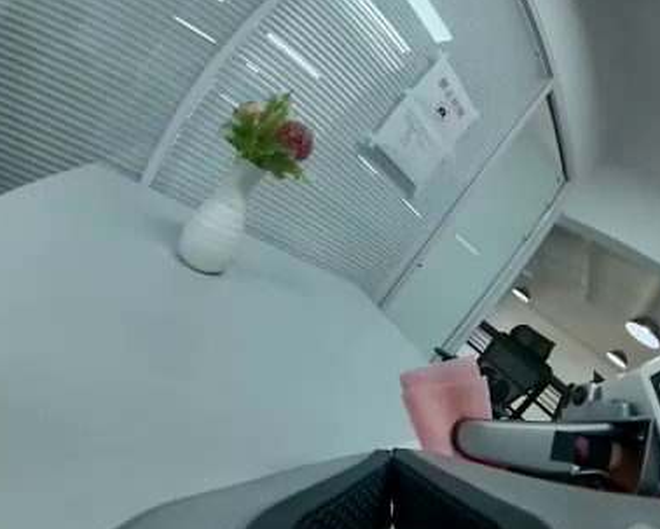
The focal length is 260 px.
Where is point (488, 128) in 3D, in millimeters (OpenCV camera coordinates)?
(750, -737, 1153)

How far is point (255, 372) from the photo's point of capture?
12.10 inches

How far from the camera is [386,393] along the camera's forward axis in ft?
1.368

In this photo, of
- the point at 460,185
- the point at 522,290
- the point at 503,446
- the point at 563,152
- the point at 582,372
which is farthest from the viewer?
the point at 522,290

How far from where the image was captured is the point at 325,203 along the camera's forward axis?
40.61 inches

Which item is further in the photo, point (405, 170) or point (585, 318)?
point (585, 318)

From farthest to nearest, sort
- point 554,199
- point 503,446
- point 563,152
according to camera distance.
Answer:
point 554,199, point 563,152, point 503,446

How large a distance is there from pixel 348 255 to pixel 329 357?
2.472ft

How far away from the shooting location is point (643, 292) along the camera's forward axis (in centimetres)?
224.4

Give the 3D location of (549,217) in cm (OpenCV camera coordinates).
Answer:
(174.4, -48.0, 171.2)

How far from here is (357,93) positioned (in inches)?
35.26

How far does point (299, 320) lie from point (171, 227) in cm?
35.4

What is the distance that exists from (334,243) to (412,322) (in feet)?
2.894

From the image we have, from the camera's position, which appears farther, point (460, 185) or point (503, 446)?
point (460, 185)

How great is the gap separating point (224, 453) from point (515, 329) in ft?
6.623

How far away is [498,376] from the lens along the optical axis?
4.806 feet

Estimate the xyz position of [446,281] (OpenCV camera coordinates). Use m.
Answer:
(0.759, 0.098, 1.625)

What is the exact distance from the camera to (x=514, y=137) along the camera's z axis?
122.2 cm

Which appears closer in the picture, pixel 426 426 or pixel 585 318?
pixel 426 426

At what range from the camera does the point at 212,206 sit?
0.453 meters

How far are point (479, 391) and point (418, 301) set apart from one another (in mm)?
1525

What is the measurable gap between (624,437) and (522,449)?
7.2cm

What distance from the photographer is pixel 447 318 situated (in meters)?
1.791
